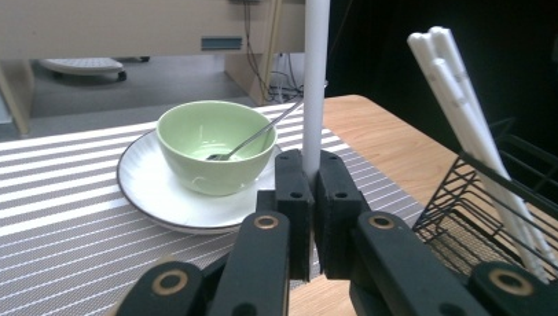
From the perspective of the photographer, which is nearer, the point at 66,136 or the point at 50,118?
the point at 66,136

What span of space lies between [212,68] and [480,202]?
6.544 ft

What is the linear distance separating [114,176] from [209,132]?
4.52 inches

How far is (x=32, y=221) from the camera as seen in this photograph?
0.264 meters

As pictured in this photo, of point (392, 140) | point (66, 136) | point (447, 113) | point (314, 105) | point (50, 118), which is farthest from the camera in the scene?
point (50, 118)

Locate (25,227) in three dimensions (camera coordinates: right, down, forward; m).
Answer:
(-0.224, 0.061, 0.258)

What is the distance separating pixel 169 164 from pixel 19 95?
142.6 cm

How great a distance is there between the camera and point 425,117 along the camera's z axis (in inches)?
45.76

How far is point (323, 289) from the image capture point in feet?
0.846

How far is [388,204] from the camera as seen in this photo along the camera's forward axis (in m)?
0.362

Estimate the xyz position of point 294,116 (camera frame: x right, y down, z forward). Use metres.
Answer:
(0.027, -0.071, 0.508)

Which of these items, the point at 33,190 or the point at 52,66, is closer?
the point at 33,190

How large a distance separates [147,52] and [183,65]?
78.7 cm

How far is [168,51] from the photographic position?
1.350 m

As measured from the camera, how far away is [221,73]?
2050mm

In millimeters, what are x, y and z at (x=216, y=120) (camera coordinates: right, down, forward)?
(-74, -45, 353)

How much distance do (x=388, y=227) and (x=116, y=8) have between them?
4.644 feet

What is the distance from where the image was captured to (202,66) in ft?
6.879

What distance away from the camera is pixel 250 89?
1.801m

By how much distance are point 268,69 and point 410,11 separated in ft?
2.506

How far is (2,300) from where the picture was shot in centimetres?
21.0

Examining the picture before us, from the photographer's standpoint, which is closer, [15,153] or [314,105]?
[314,105]

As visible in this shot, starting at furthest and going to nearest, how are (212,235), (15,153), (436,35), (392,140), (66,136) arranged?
(392,140), (66,136), (15,153), (212,235), (436,35)
